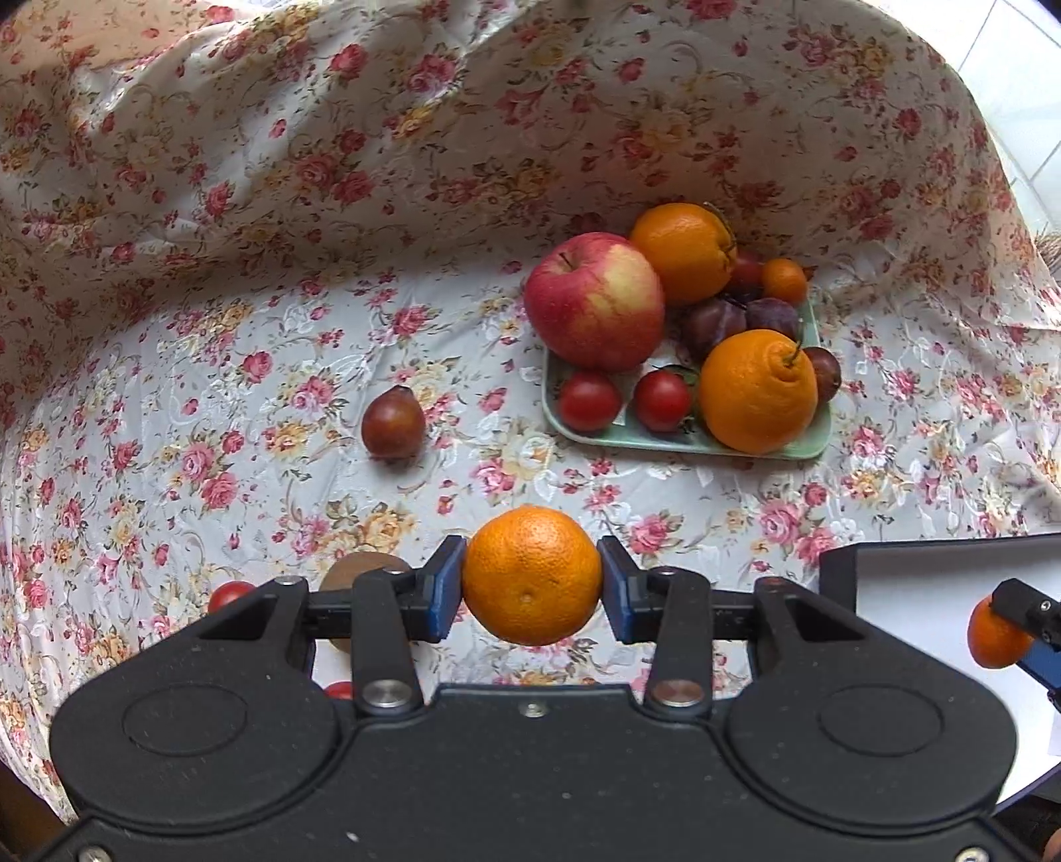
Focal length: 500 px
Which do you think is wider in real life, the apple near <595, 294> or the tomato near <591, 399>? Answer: the apple
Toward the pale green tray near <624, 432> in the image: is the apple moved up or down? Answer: down
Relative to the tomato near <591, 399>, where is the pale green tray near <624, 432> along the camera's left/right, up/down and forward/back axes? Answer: right by 2.2 cm, then down by 1.8 cm, then forward by 1.9 cm
